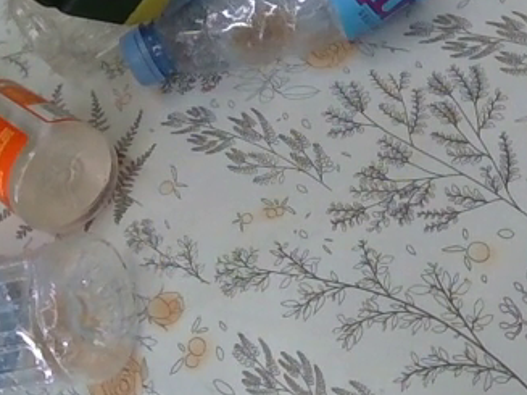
the orange-labelled bottle @ <13, 142> offset left or right of the gripper: Left 0.12 m
the orange-labelled bottle @ <13, 142> offset from the gripper tips along pointing direction: 0.20 m
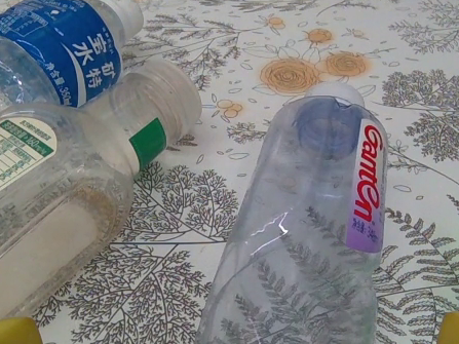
the purple label @ <366, 188> offset left or right of the gripper: Right 0.05 m
the blue-labelled bottle @ <47, 46> offset from the gripper tips along pointing direction: 0.14 m
